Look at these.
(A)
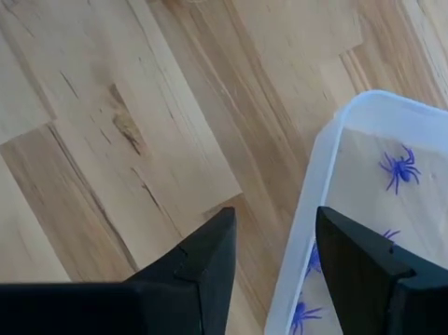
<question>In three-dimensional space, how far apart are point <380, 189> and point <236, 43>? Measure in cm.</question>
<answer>14.7 cm or so.</answer>
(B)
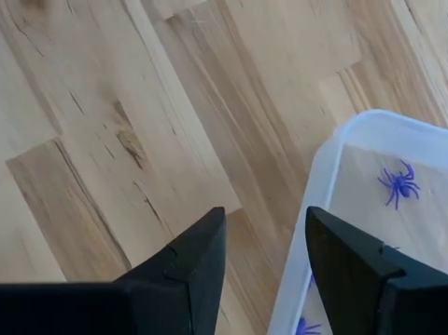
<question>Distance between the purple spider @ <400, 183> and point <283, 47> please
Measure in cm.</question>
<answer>That's roughly 13.1 cm.</answer>
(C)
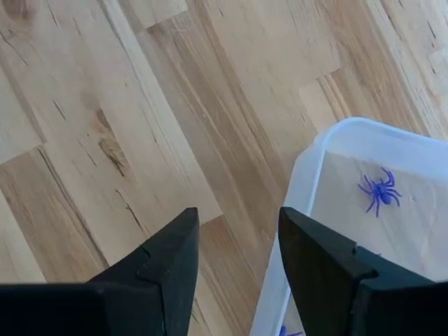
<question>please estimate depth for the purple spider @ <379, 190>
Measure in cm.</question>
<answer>Around 22.3 cm.</answer>
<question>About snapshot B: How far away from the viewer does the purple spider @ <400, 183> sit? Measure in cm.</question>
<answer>It's 21.3 cm away.</answer>
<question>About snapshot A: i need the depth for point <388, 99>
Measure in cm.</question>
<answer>Point <388, 99> sits about 14.6 cm away.</answer>
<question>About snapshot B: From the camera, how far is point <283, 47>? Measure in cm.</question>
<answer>Approximately 21.6 cm.</answer>
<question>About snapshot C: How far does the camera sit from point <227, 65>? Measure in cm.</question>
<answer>Roughly 22.0 cm from the viewpoint.</answer>
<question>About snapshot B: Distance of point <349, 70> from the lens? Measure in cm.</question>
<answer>Its depth is about 21.6 cm.</answer>
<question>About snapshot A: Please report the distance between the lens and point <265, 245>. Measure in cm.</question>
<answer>Around 21.4 cm.</answer>
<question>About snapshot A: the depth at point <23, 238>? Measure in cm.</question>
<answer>Close to 21.7 cm.</answer>
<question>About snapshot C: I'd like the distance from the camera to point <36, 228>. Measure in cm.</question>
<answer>Somewhere near 20.7 cm.</answer>
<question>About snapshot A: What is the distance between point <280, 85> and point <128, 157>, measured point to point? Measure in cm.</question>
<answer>Roughly 11.7 cm in a straight line.</answer>
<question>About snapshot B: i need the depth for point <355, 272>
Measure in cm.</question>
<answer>Roughly 6.8 cm.</answer>
